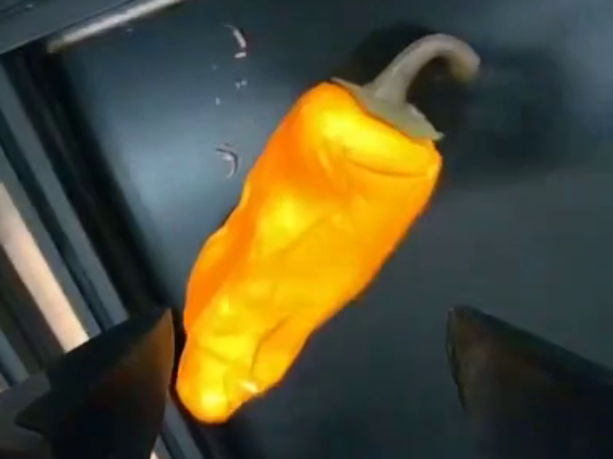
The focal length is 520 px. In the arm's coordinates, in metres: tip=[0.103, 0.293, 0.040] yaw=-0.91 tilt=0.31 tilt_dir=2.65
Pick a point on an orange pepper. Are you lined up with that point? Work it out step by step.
Orange pepper: at (307, 246)
Going straight down, the gripper lands at: (327, 303)
Offset right in the picture ≈ -0.005 m
Offset up in the picture ≈ 0.015 m
Picture right, in the arm's axes = (cos(yaw), sin(yaw)) = (cos(-0.91), sin(-0.91)) = (0.614, -0.790)
Picture up, in the arm's axes = (-sin(yaw), cos(yaw)) = (0.790, 0.614)
Move = offset right × picture right + offset up × picture up = -0.005 × (0.614, -0.790) + 0.015 × (0.790, 0.614) = (0.009, 0.013) m
New position = tip + move = (0.103, 0.293) + (0.009, 0.013) = (0.112, 0.306) m
Distance to move = √(0.009² + 0.013²) = 0.016 m
Lined up (within 0.02 m)? 0.016 < 0.02, so yes
